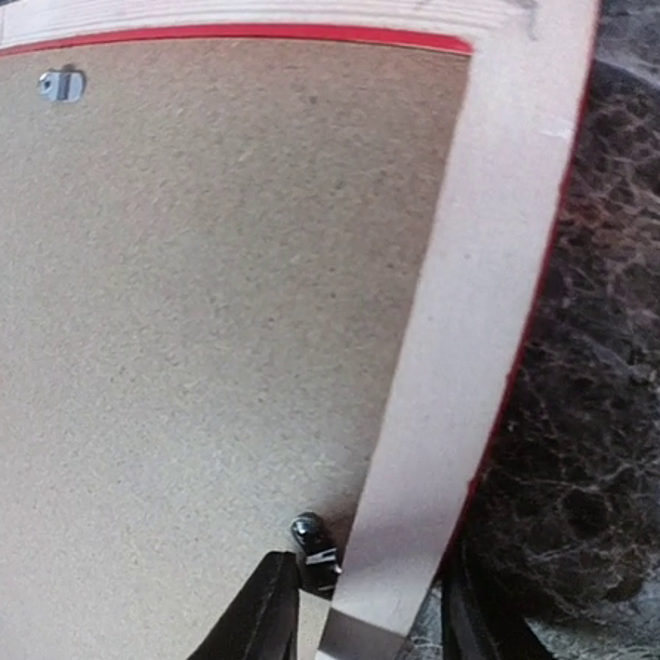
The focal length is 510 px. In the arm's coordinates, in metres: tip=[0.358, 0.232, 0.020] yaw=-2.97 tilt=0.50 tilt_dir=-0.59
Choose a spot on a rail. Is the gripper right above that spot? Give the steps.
Rail: pixel (458, 345)
Where the gripper would land: (371, 573)
Gap right in the picture ≈ 0.017 m
Gap up in the picture ≈ 0.049 m
Picture right, in the arm's axes = (cos(yaw), sin(yaw)) = (cos(-2.97), sin(-2.97)) = (-0.985, -0.171)
Picture up, in the arm's axes = (-sin(yaw), cos(yaw)) = (0.171, -0.985)
Move = gap right × picture right + gap up × picture up = 0.017 × (-0.985, -0.171) + 0.049 × (0.171, -0.985) = (-0.008, -0.051) m
Goal = tip + move = (0.358, 0.232) + (-0.008, -0.051) = (0.350, 0.181) m
Distance to move = √((-0.008)² + (-0.051)²) = 0.052 m
Lined up (within 0.02 m)? 0.052 ≥ 0.02, so no
